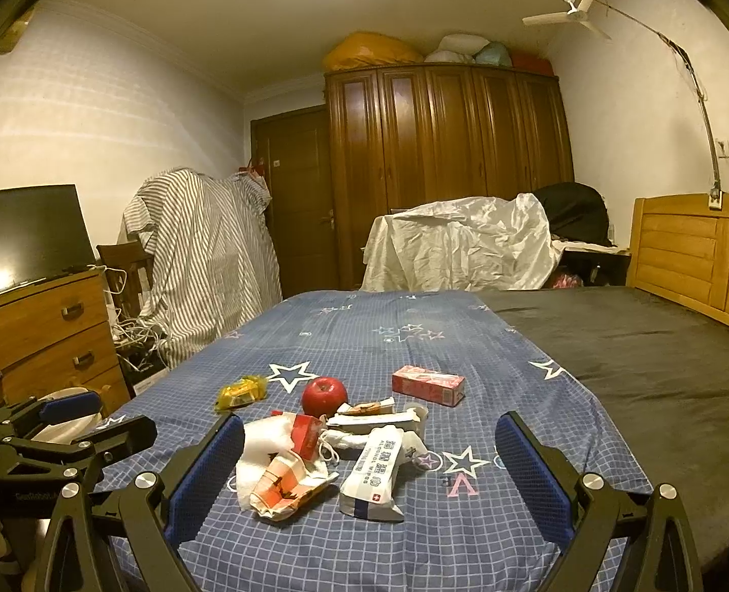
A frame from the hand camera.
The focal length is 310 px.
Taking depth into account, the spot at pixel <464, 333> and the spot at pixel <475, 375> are 0.9ft apart.
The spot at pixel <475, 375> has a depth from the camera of 1.9ft.
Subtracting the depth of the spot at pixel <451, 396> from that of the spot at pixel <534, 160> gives 4.8ft.
